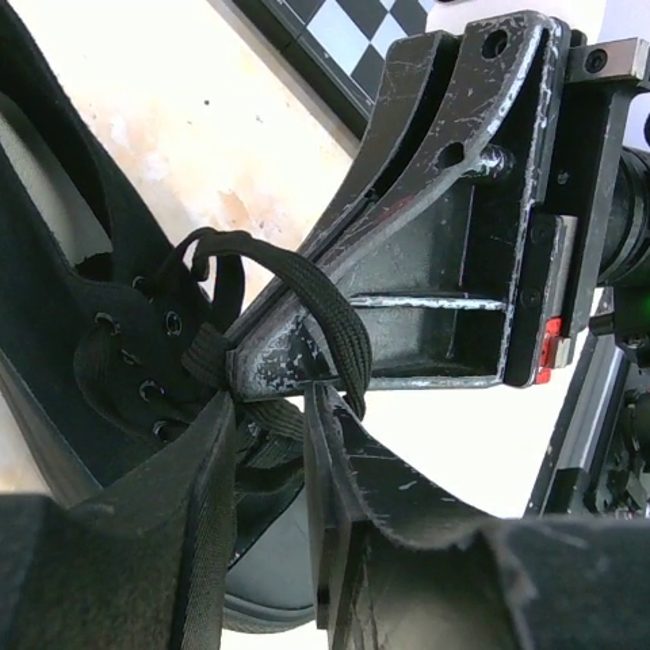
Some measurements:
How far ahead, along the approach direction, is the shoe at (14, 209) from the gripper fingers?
About 2.5 inches

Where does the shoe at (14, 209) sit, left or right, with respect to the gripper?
Left

